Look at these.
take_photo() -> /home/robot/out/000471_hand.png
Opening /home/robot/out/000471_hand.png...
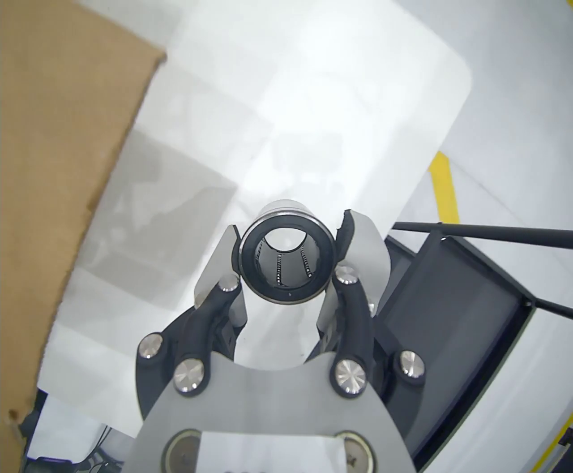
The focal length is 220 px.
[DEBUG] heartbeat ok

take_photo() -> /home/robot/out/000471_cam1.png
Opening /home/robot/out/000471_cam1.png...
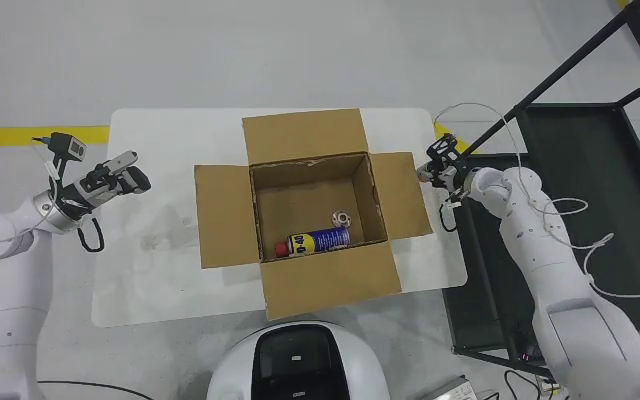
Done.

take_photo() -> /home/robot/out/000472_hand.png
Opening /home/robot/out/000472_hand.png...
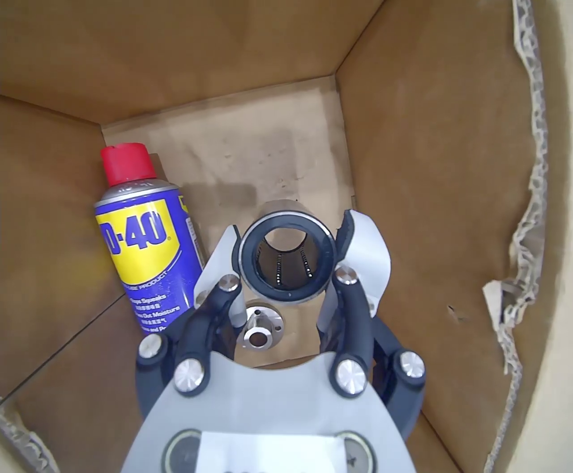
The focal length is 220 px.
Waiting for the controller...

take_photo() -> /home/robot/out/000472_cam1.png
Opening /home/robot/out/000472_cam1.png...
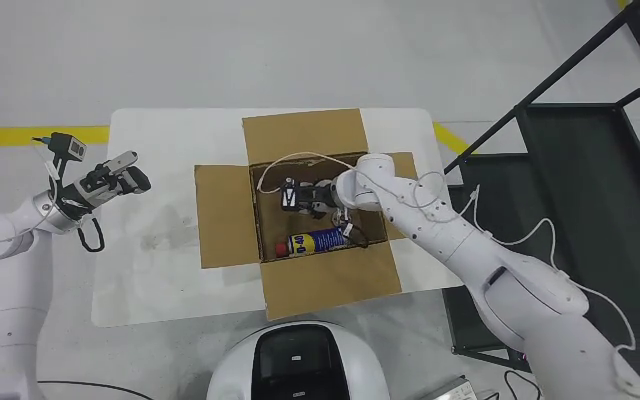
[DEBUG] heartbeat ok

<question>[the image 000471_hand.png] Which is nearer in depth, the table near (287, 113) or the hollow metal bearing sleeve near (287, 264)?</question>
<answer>The hollow metal bearing sleeve.</answer>
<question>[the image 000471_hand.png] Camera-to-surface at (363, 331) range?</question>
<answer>6.9 centimeters.</answer>
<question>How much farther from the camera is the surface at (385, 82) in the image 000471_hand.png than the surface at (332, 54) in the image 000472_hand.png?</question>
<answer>6.3 centimeters.</answer>
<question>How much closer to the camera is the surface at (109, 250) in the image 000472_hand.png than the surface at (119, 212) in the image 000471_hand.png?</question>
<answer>5.9 centimeters.</answer>
